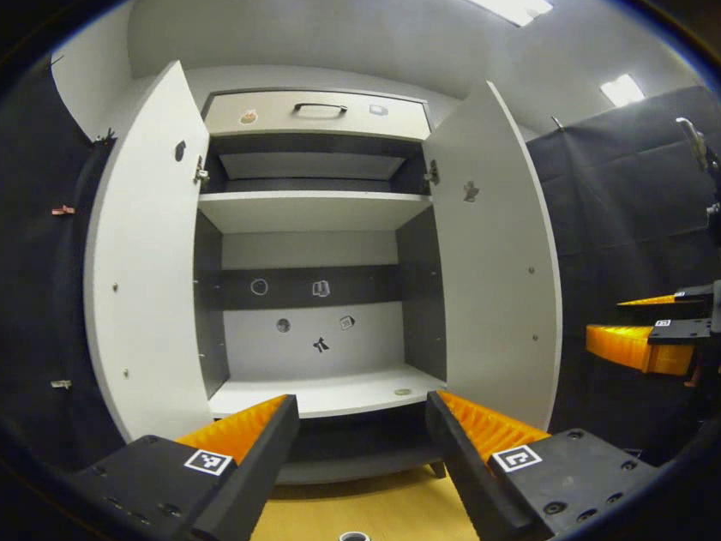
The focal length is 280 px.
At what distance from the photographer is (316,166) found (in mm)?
682

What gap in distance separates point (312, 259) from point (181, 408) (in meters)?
0.534

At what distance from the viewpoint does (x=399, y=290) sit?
0.772 meters

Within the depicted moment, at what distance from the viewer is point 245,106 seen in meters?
0.472

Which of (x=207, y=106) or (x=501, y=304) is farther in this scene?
(x=207, y=106)

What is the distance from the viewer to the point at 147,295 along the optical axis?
254mm

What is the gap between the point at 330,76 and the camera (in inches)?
54.43

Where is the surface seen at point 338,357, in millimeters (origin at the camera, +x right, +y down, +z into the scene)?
(-61, 270, 717)

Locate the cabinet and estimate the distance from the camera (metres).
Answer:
(318, 213), 0.599 metres

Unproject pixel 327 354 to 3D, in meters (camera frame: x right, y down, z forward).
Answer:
(-0.088, 0.260, 0.712)

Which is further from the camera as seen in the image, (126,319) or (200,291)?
(200,291)

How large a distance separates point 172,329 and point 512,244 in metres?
0.494

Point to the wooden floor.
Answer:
[327,525]

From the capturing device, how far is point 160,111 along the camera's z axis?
0.227 metres

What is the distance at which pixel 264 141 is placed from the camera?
20.53 inches

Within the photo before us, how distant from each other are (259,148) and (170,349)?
1.674ft

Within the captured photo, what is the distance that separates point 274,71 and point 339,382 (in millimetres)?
1970

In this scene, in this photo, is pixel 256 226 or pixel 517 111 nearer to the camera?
pixel 256 226

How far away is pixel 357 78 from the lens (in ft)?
4.724
